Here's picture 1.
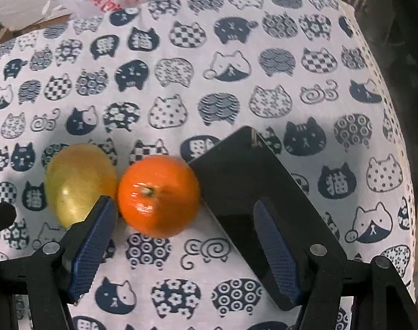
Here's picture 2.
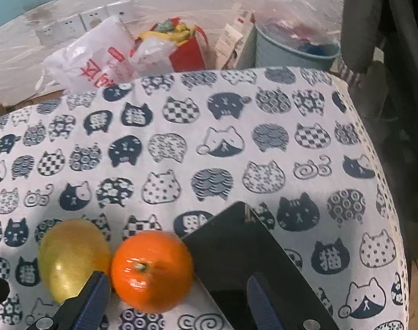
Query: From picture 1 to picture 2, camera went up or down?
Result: up
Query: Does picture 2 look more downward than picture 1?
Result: no
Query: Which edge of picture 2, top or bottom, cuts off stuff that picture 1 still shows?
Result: bottom
